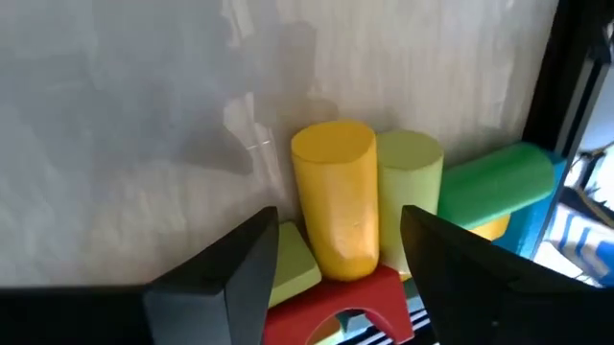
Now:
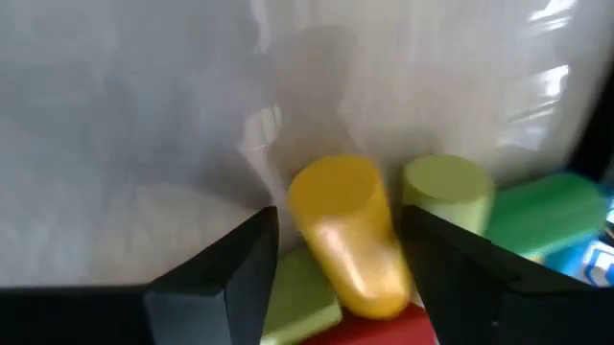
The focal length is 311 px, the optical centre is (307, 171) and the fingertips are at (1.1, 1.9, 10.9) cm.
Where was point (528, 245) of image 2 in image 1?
[488, 210]
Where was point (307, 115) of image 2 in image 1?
[279, 98]
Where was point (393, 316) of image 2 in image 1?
[366, 275]
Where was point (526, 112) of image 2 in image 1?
[477, 90]
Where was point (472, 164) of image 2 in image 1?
[429, 137]
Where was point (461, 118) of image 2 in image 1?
[415, 96]
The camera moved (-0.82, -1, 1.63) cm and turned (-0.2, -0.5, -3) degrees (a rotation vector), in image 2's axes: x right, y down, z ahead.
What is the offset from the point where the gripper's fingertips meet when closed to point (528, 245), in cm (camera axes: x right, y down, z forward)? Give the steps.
Same point in image 1: (488, 210)
Lens distortion: small
With the camera's turn undone = (488, 210) rotated by (0.2, 0.5, 3) degrees = (489, 219)
Disparity in x = 489 − 528 = -39 px
Pixels from centre = 489 − 307 = 182 px
Depth = (focal length × move right − pixels from centre × move ahead) ÷ disparity = (311 × (-0.82) − 182 × 1.63) ÷ (-39) = (-255.02 − 296.66) ÷ (-39) = -551.68 ÷ (-39) = 14.1 cm
Right of the camera = (x − centre x) × depth ÷ focal length = (528 − 307) × 14.1 ÷ 311 = 10.0 cm
Down from the camera = (y − centre y) × depth ÷ focal length = (245 − 171) × 14.1 ÷ 311 = 3.4 cm
Offset = (right, down, depth) − fingertips = (10.0, 3.4, 14.1) − (1.1, 1.9, 10.9) = (8.9, 1.5, 3.2) cm
If I closed now, would that point be between the fingertips? no
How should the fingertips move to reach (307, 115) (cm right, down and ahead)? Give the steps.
Same point in image 1: (279, 98)
Lens distortion: small
With the camera's turn undone = (279, 98) rotated by (0.2, 0.5, 3) degrees = (286, 96)
Disparity in x = 286 − 307 = -21 px
Pixels from centre = 286 − 307 = -21 px
Depth = (focal length × move right − pixels from centre × move ahead) ÷ disparity = (311 × (-0.82) − (-21) × 1.63) ÷ (-21) = (-255.02 − (-34.23)) ÷ (-21) = -220.79 ÷ (-21) = 10.5 cm
Right of the camera = (x − centre x) × depth ÷ focal length = (307 − 307) × 10.5 ÷ 311 = 0.0 cm
Down from the camera = (y − centre y) × depth ÷ focal length = (115 − 171) × 10.5 ÷ 311 = -1.9 cm
Offset = (right, down, depth) − fingertips = (0.0, -1.9, 10.5) − (1.1, 1.9, 10.9) = (-1.1, -3.8, -0.4) cm
If I closed now, would that point be between the fingertips? no
